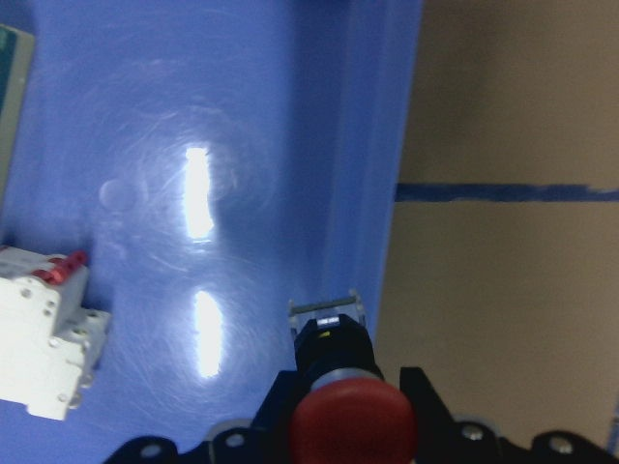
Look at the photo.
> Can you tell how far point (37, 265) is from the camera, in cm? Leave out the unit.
21
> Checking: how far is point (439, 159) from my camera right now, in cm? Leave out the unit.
24
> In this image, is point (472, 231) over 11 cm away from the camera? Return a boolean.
True
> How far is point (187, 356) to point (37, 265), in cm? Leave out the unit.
9
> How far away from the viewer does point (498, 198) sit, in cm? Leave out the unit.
26
